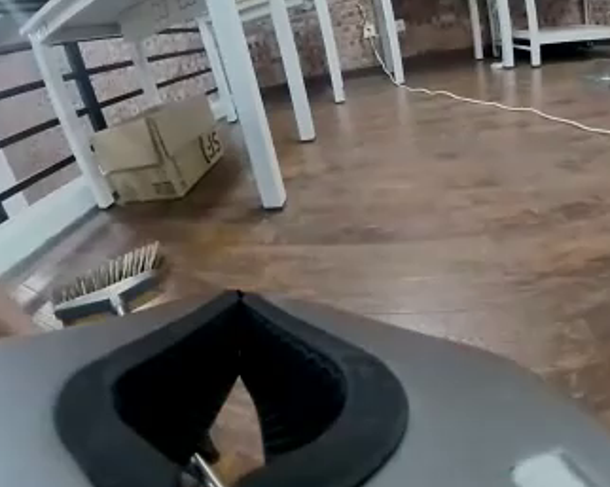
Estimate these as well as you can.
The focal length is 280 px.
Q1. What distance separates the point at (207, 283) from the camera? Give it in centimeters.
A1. 57.3 centimeters, roughly.

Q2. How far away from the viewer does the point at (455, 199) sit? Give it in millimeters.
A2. 643 millimeters or so.

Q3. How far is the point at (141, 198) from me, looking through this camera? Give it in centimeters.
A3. It's about 94.7 centimeters away.

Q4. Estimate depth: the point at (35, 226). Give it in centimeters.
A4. About 78.7 centimeters.

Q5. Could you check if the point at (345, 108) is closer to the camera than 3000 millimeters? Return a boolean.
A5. True

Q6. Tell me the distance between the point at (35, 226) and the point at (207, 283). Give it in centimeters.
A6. It comes to 80.5 centimeters.

